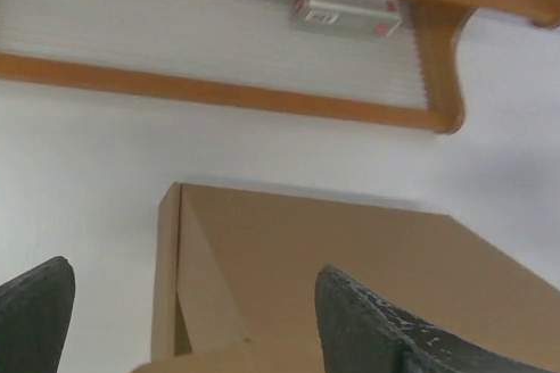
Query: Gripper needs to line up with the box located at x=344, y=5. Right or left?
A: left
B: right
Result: B
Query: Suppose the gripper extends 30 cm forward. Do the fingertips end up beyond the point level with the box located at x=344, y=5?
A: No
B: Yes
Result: A
